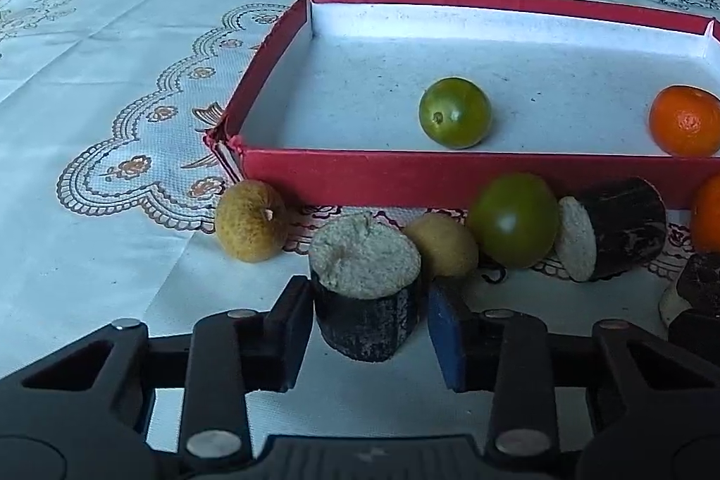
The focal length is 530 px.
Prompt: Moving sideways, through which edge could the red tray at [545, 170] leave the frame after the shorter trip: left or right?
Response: Right

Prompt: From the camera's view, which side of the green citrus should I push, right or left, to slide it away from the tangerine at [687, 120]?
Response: Right

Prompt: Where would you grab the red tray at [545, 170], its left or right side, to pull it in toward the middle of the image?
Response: Left

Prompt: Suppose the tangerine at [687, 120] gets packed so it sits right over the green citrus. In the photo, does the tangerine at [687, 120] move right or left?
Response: Left

